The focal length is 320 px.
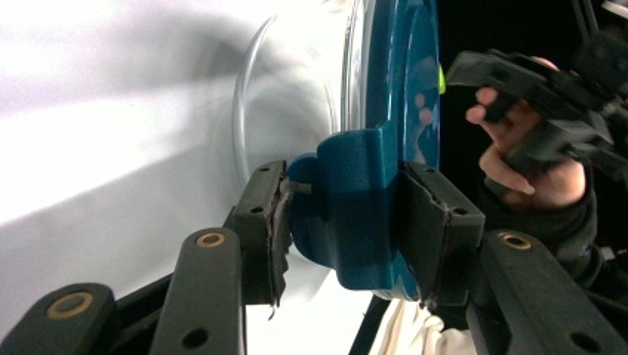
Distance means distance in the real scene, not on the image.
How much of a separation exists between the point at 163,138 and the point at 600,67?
12.04 inches

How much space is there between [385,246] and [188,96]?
111 mm

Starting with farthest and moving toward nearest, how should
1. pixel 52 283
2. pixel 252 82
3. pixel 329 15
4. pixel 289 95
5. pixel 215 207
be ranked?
pixel 329 15
pixel 289 95
pixel 252 82
pixel 215 207
pixel 52 283

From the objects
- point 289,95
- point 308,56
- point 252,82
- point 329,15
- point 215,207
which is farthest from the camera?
point 329,15

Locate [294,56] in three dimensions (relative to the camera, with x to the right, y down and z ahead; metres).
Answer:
(-0.014, -0.083, 0.221)

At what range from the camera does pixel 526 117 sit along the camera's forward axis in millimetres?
274

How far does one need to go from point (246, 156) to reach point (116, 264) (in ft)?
0.257

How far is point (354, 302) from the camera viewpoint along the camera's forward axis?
209 mm

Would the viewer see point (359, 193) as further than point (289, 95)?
No

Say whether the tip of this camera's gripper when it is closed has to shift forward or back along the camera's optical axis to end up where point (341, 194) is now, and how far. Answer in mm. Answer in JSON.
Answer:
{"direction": "back", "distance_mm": 18}

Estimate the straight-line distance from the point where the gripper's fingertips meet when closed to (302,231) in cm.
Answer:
2.2

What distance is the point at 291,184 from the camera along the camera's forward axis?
103mm

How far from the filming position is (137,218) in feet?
0.374

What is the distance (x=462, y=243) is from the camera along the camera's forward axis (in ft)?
0.230

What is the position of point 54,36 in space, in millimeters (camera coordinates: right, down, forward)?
(-89, -48, 109)

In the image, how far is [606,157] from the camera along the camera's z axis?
199 millimetres

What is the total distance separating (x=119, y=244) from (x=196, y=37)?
108 mm

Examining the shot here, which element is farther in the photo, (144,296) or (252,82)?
(252,82)

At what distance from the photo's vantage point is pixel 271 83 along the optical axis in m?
0.197

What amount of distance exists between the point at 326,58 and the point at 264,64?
0.268 feet

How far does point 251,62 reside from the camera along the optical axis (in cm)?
18.1

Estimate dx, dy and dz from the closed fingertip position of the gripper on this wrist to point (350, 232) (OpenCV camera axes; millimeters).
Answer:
(1, 14, -16)

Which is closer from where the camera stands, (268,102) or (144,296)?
(144,296)

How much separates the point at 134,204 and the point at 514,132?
11.73 inches

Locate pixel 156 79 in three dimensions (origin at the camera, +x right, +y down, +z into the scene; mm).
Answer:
(-67, -42, 137)

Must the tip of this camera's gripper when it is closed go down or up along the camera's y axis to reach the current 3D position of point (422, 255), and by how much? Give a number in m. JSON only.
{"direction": "down", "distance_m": 0.017}

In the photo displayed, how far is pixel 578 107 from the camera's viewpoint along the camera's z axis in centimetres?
24.0
